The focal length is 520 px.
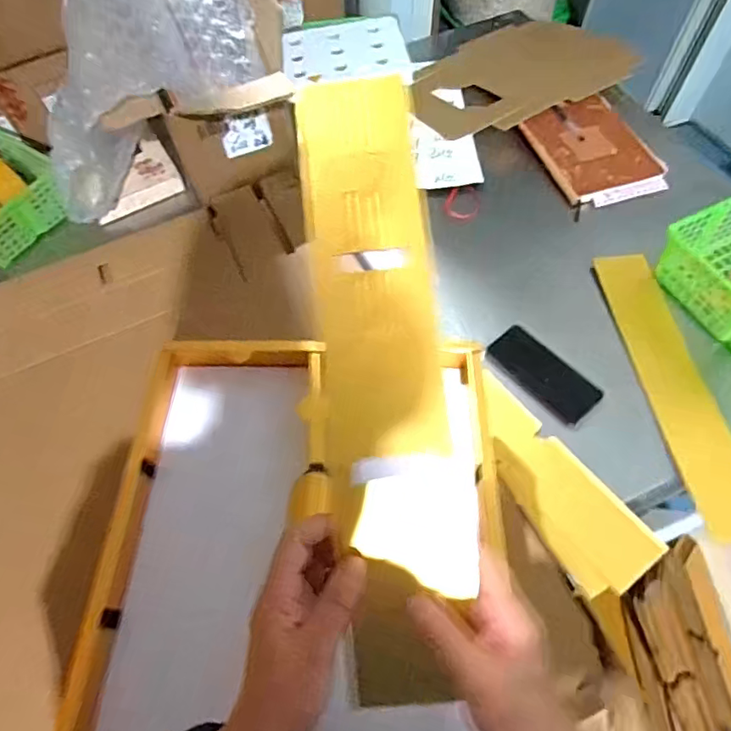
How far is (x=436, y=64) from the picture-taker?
1.053 m

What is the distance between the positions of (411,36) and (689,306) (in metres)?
0.963

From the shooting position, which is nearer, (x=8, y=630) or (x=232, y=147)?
(x=8, y=630)

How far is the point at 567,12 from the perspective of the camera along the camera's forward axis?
6.874ft

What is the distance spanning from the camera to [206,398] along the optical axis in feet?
2.056

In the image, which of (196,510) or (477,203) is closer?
(196,510)

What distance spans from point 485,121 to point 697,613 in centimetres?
102.0

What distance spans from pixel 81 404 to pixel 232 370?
28.3cm

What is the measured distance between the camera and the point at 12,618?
0.698m

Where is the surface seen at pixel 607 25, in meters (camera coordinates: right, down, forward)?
(0.927, -1.315, 1.955)

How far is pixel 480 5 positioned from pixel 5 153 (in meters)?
1.836

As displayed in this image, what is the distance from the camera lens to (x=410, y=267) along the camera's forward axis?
36.1cm

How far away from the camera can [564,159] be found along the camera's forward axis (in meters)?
0.917

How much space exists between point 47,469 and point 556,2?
7.972 feet

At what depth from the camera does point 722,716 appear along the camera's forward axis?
103.8cm

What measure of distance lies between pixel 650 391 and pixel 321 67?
0.784 metres

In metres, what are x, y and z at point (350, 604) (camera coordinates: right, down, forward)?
(-0.010, 0.144, 0.325)

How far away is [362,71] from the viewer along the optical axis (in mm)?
906

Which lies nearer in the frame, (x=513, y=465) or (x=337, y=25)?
(x=513, y=465)

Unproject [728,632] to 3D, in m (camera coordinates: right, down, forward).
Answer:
(0.680, 0.497, 1.046)

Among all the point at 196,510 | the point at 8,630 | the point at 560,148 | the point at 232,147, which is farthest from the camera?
the point at 560,148

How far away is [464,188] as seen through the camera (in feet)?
3.114

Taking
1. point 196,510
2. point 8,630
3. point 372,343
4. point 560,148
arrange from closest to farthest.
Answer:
point 372,343, point 196,510, point 8,630, point 560,148
